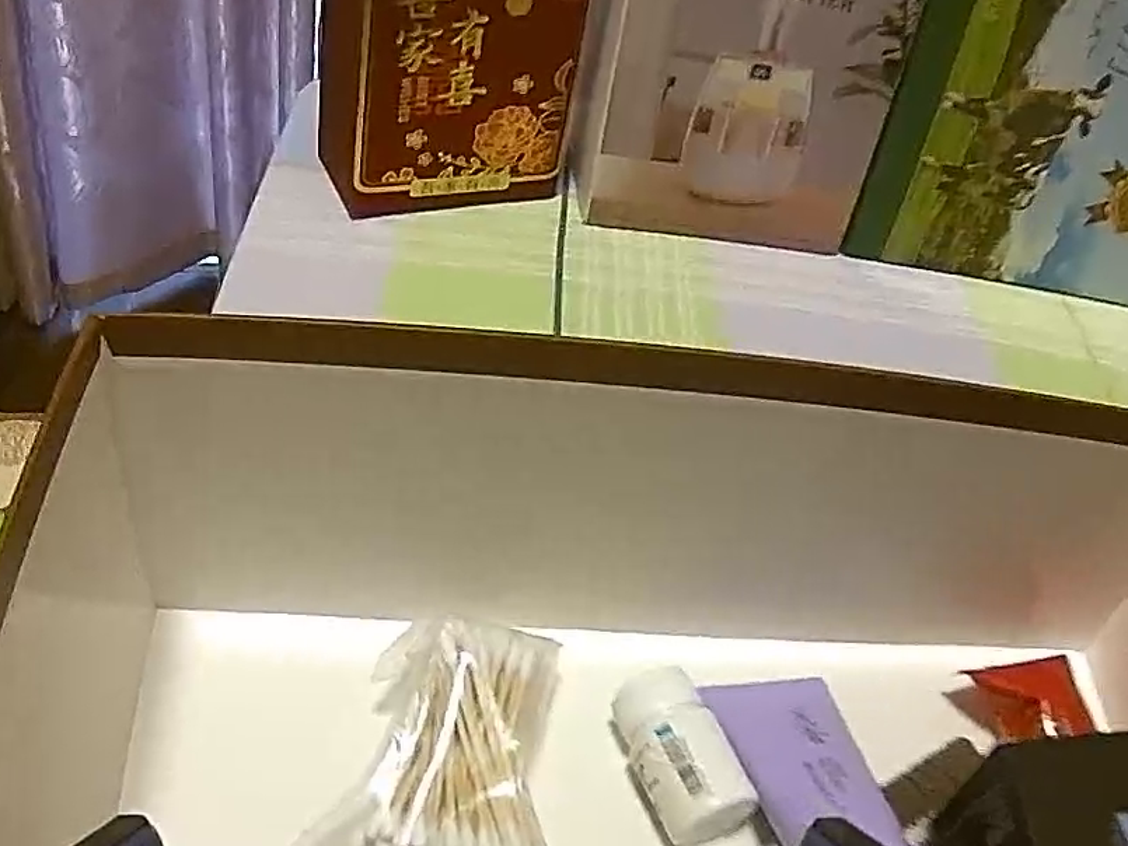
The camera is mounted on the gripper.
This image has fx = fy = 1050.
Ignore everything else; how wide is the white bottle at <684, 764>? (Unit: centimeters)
2.8 cm.
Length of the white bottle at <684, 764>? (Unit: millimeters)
52 mm.
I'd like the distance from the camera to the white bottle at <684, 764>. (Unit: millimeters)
281 mm.
